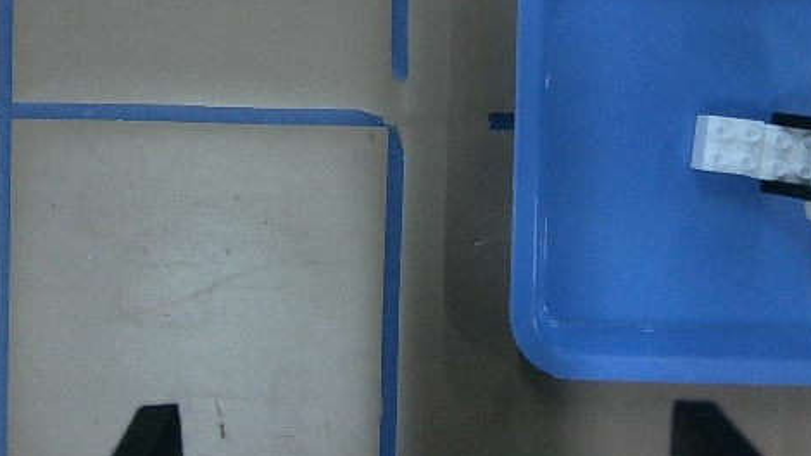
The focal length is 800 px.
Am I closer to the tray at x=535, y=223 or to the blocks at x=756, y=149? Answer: the tray
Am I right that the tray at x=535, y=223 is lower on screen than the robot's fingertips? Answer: no
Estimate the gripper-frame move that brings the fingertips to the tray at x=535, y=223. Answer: 8.0 cm right, then 3.2 cm down, then 29.3 cm forward
